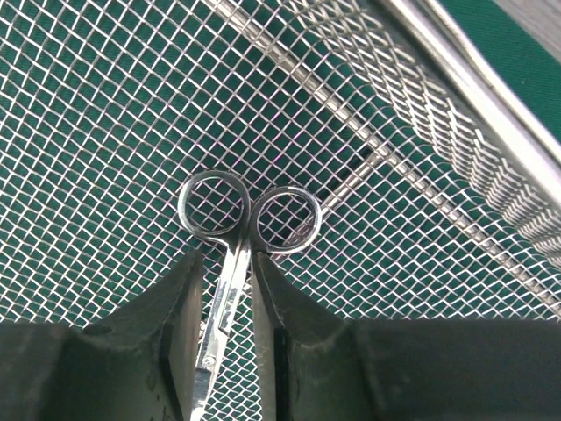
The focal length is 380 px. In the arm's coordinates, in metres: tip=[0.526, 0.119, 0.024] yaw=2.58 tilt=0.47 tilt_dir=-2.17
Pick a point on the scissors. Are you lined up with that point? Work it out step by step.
Scissors: pixel (241, 237)
Spot straight below the gripper: (225, 261)
Error right in the picture ~ 0.006 m
Error up in the picture ~ 0.011 m
Picture right, in the arm's axes = (cos(yaw), sin(yaw)) = (cos(2.58), sin(2.58)) = (-0.846, 0.533)
Picture up, in the arm's axes = (-sin(yaw), cos(yaw)) = (-0.533, -0.846)
Move = error right * picture right + error up * picture up = 0.006 * (-0.846, 0.533) + 0.011 * (-0.533, -0.846) = (-0.011, -0.006) m
Target = tip + move = (0.526, 0.119) + (-0.011, -0.006) = (0.515, 0.113) m
Length of the move = sqrt((-0.011)**2 + (-0.006)**2) = 0.013 m
Lined up (within 0.02 m)? 0.013 < 0.02, so yes
